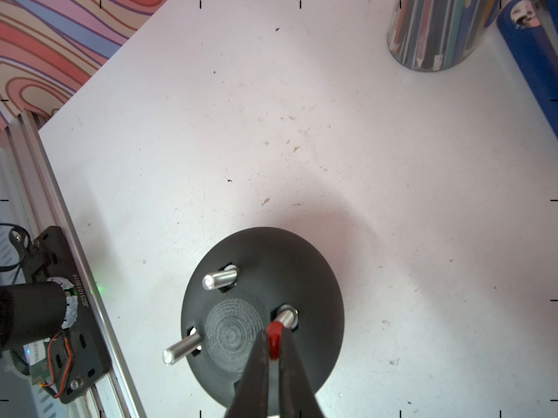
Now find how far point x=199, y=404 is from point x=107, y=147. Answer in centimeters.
Roughly 32.4 cm
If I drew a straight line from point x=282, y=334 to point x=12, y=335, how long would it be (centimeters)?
Roughly 30.3 cm
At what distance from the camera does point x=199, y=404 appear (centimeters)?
Roughly 24.0 cm
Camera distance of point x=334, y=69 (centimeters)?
Roughly 26.8 cm
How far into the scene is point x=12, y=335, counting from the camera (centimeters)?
Roughly 22.4 cm
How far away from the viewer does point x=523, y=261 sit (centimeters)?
Roughly 20.1 cm
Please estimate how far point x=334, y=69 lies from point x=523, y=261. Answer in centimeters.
Roughly 24.9 cm
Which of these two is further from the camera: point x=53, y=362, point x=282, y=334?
Point x=53, y=362
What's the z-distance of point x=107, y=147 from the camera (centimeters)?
Roughly 32.7 cm
